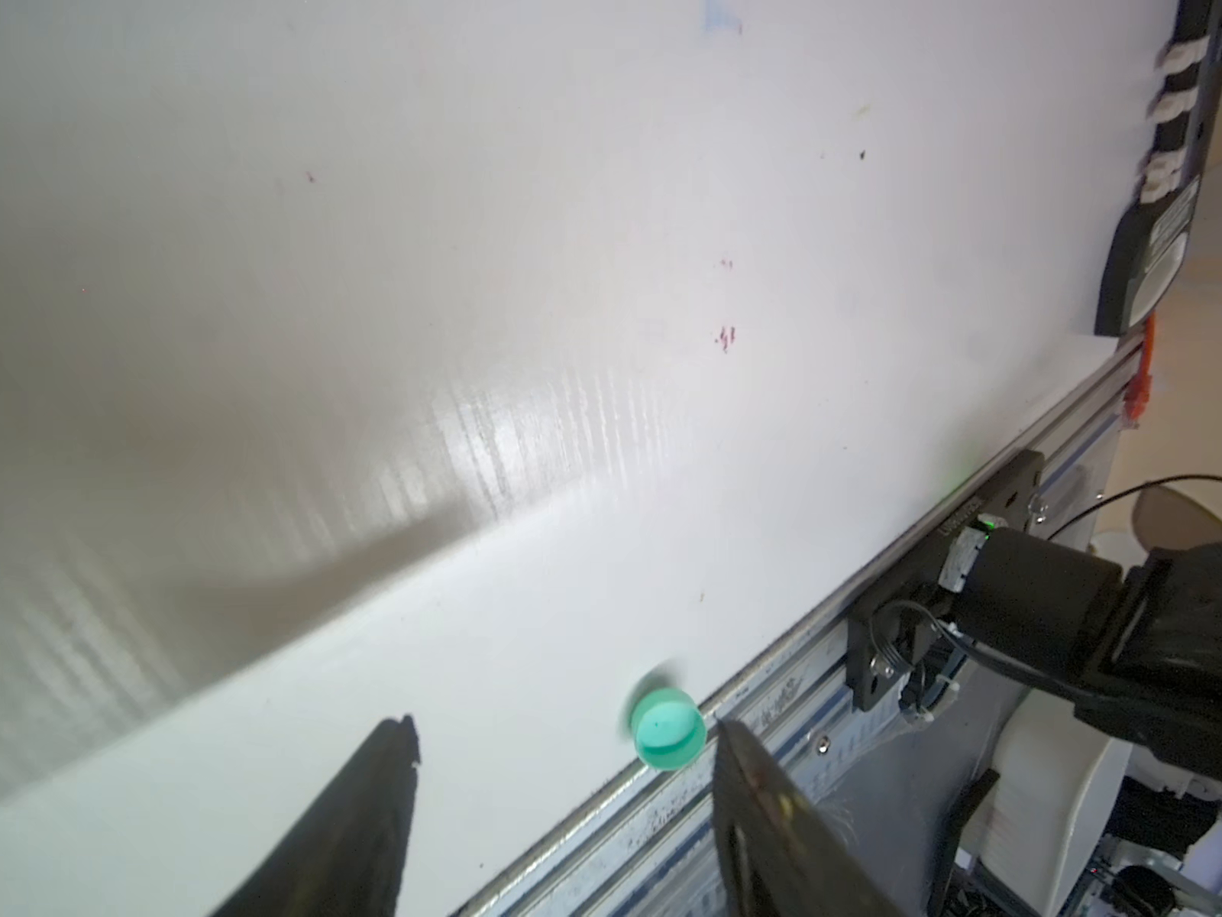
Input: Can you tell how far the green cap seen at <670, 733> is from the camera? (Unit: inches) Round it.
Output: Approximately 7 inches.
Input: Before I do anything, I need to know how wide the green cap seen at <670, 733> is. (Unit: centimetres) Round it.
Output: Approximately 3 centimetres.
